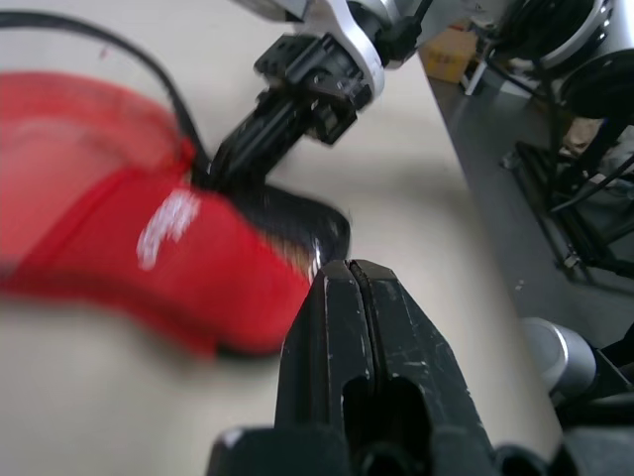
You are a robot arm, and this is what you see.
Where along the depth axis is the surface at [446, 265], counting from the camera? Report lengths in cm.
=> approximately 27.3 cm
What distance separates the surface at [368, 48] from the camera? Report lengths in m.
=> approximately 0.217 m
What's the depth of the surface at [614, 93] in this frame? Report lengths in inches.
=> approximately 10.0 in
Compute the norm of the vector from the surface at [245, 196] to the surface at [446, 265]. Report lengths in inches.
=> approximately 5.7 in
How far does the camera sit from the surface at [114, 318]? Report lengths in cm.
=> approximately 19.3 cm
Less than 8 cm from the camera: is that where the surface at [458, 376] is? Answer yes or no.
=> yes
